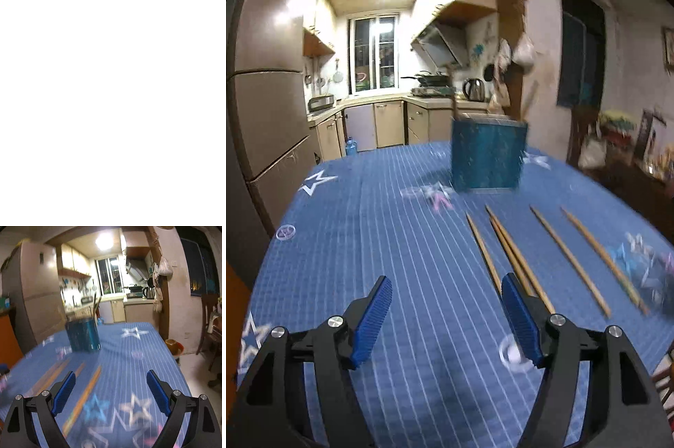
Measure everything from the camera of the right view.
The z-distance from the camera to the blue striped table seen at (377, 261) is 25.7cm.
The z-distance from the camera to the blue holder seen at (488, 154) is 36.2cm.
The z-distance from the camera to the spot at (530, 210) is 35.9cm.
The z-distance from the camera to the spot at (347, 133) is 242.0cm.
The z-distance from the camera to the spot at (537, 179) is 47.0cm.
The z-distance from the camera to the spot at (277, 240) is 27.6cm.
